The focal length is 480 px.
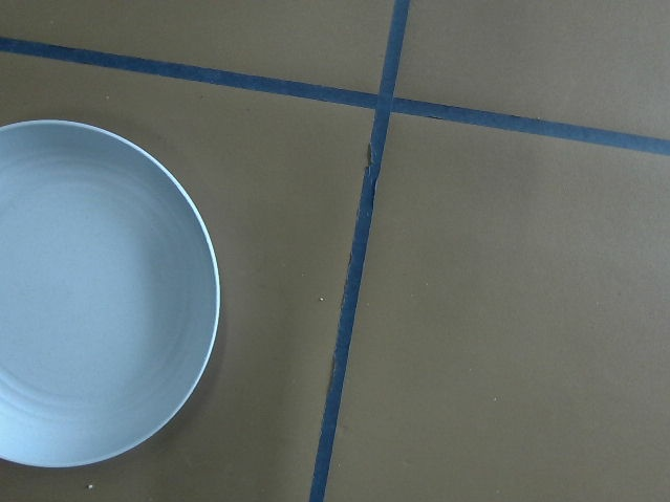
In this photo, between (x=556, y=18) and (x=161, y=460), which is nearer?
(x=556, y=18)

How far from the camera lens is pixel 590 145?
0.33 meters

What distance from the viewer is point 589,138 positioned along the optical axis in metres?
0.33

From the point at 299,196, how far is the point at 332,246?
0.04 metres

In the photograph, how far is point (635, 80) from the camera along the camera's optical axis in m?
0.33

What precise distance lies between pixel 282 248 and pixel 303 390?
3.96 inches

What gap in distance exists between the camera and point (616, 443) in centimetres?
33.3

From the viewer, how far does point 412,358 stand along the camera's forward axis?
1.105 ft

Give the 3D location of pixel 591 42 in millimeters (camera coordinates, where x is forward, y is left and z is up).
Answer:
(325, -173, 141)

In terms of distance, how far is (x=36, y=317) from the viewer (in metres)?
0.34

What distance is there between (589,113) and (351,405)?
0.26m

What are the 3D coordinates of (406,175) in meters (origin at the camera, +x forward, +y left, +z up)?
(0.332, -0.049, 0.052)

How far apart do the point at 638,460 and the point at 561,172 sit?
0.21 m

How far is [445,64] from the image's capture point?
329mm

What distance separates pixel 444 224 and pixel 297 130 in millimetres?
120

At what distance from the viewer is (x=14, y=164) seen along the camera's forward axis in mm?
326

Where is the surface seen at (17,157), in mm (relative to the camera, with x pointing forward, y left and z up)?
(325, 213, 63)

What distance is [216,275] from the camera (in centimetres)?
31.4

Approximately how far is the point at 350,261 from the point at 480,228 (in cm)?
9.2
